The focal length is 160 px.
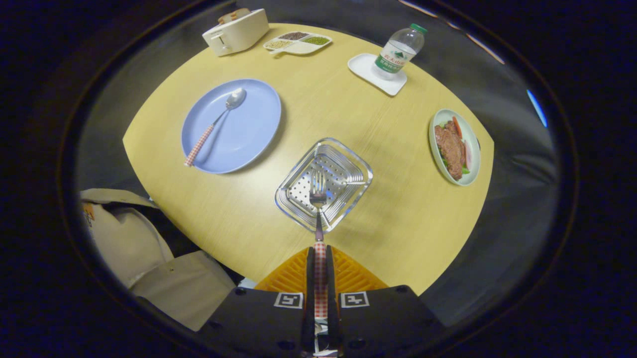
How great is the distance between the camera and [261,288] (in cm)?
7.5

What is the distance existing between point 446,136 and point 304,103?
0.987 feet

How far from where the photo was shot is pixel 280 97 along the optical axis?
0.27 metres

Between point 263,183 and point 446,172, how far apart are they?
34.3cm

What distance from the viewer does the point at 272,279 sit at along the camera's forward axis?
3.41 inches

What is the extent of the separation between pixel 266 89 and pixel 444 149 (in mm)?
367

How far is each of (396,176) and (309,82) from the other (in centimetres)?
27.5

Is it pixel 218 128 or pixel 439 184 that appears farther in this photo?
pixel 439 184

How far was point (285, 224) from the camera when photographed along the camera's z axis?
0.869 feet

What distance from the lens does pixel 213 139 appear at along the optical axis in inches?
9.95

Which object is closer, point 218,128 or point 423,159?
point 218,128

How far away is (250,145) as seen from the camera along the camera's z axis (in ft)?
0.84

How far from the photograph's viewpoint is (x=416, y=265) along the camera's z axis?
274mm

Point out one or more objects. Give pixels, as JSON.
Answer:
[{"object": "wire holder", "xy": [348, 164]}]

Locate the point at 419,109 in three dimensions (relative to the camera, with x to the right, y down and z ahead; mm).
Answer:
(224, -201, 285)

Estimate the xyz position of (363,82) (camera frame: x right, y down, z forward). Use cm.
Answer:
(8.9, -25.5, 27.7)

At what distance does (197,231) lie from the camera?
25.9 cm
